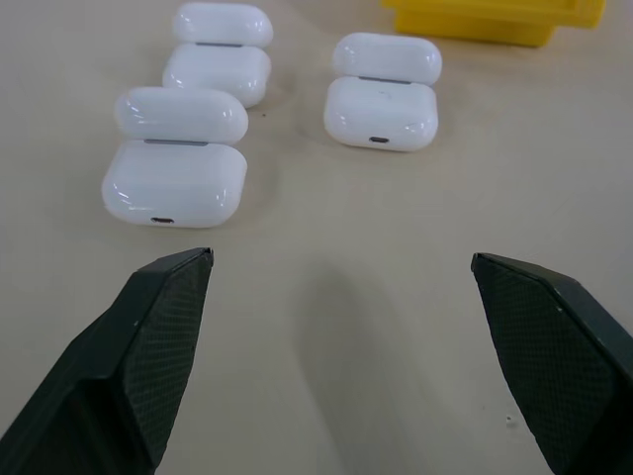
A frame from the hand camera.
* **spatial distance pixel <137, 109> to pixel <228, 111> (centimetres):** 4
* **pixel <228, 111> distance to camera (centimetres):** 16
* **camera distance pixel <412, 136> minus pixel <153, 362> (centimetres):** 11
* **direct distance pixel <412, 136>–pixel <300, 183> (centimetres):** 6
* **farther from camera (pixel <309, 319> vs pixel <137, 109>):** pixel <137, 109>
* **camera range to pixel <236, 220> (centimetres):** 15
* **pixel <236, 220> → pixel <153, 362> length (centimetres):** 9
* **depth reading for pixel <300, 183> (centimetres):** 16
